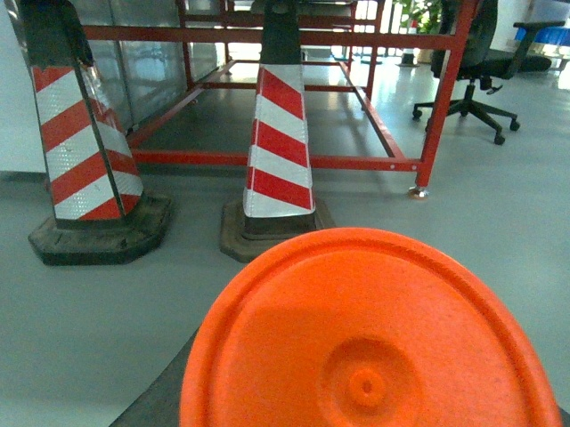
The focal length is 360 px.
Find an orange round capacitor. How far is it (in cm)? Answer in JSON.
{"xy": [366, 333], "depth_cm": 8.0}
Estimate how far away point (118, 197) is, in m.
1.00
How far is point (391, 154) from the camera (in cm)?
144.8
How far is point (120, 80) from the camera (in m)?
1.65
